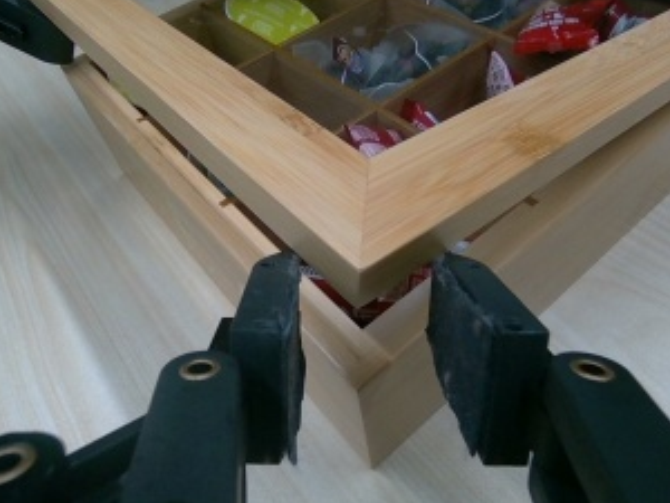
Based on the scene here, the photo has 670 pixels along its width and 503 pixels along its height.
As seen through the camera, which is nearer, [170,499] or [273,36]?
[170,499]

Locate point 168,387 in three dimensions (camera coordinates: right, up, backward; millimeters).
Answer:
(-22, -18, -63)

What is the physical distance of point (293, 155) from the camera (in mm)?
107

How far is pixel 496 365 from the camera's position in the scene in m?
0.072

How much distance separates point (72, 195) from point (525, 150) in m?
0.271

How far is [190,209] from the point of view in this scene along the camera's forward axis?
172 millimetres

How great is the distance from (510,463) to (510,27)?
0.193 metres

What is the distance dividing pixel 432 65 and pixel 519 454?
0.589 feet

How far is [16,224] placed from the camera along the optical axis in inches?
10.96

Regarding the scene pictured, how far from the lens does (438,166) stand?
0.102 metres

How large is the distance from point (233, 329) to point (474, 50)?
18.0 centimetres

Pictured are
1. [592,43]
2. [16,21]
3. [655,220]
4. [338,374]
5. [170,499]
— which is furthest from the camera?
[655,220]

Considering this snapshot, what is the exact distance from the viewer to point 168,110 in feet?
0.439

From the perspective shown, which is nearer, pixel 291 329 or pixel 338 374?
pixel 291 329

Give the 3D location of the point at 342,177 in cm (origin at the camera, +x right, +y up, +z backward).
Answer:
(0.2, 1.5, -10.0)

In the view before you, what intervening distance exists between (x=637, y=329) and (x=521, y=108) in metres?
0.127

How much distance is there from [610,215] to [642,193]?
0.088ft

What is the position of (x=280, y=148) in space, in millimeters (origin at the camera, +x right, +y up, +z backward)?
(-12, 23, -110)

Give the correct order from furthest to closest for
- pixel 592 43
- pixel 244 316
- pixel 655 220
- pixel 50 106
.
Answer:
pixel 50 106, pixel 655 220, pixel 592 43, pixel 244 316

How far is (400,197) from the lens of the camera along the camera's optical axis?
0.096 m

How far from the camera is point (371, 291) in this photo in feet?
0.299

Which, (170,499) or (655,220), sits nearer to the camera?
(170,499)

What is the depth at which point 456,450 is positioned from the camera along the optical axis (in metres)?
0.177
